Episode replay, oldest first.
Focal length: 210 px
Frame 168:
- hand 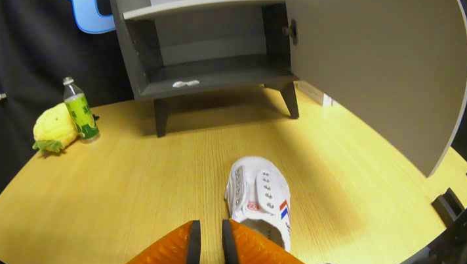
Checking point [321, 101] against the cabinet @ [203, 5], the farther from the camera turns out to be point [321, 101].
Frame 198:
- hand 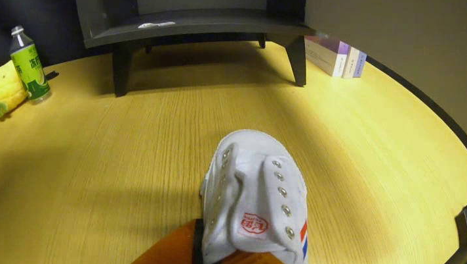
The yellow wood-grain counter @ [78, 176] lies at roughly 0.200 m from the camera.
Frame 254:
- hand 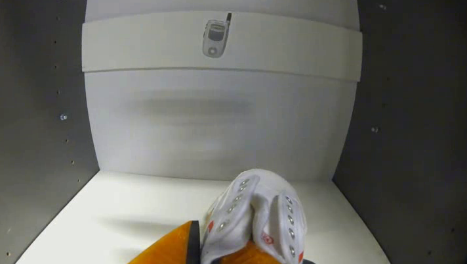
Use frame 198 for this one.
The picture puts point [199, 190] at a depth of 0.204 m.
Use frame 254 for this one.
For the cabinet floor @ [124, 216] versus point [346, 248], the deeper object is the cabinet floor @ [124, 216].
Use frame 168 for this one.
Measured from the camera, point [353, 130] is 0.467 m away.
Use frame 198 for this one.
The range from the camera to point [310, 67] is 0.479 m.
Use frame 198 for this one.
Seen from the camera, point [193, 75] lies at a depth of 0.409 m.
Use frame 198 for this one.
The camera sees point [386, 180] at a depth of 0.216 m.
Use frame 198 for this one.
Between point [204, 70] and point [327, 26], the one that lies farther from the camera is point [204, 70].
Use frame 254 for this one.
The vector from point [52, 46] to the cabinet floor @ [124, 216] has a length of 0.218 m.
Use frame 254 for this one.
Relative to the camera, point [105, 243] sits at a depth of 0.147 m.
